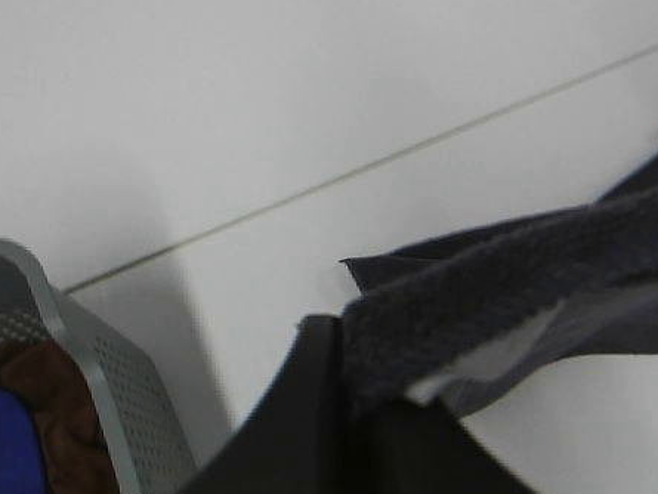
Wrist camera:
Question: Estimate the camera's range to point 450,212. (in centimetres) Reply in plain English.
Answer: The camera is separated from point 450,212 by 57.4 cm.

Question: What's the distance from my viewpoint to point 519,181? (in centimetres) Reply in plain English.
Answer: Along the camera's viewing axis, point 519,181 is 57.3 cm out.

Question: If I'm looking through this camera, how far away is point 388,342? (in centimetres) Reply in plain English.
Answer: The z-distance from the camera to point 388,342 is 9.4 cm.

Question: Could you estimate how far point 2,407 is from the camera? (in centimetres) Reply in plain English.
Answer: Point 2,407 has a depth from the camera of 49.9 cm.

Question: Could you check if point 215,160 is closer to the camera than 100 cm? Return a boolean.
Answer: True

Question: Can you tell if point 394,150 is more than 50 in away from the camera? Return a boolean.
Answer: False

